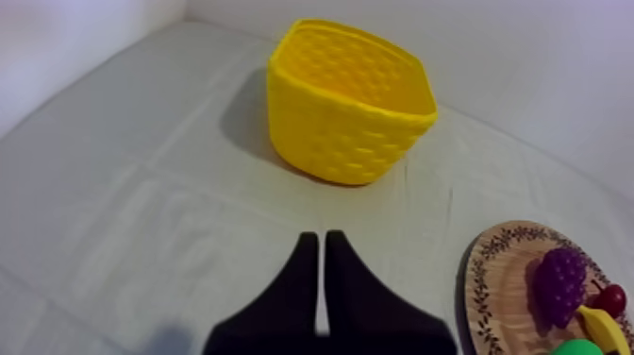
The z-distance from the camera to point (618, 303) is thirty-four centimetres.
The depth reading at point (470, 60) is sixty-three centimetres.
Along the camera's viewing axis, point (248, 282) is thirty-one centimetres out.
